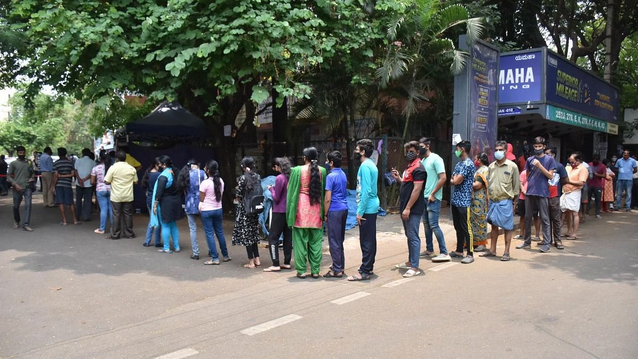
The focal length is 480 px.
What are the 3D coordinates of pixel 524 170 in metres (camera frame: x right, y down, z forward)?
(4.07, -0.18, 9.55)

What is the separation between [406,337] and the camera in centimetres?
430

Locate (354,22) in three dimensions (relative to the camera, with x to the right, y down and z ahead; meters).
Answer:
(0.71, -3.16, 9.72)

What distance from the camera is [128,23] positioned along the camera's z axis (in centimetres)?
831

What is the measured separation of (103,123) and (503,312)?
21441 millimetres

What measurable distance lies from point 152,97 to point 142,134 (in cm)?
625

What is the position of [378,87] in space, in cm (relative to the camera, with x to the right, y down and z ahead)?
(151, -234, 1227)

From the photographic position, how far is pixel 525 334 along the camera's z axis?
14.3 feet

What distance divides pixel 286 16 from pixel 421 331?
5819 mm

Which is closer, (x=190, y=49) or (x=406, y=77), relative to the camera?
(x=190, y=49)

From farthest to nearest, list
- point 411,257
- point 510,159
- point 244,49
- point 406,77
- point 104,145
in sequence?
point 104,145
point 406,77
point 510,159
point 244,49
point 411,257

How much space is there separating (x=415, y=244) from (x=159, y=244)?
4.69 m

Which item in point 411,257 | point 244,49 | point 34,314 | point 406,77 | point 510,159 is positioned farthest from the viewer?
point 406,77

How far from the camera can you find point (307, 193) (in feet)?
21.6

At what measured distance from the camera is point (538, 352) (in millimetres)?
3947

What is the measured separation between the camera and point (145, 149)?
13.2m

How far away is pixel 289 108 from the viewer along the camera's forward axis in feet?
45.4

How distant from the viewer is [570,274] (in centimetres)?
659

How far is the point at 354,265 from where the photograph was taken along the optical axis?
7590 mm

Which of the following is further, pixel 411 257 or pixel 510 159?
pixel 510 159

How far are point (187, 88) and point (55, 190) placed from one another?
11.8 feet

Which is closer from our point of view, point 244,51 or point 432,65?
point 244,51

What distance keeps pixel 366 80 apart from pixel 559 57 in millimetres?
6452
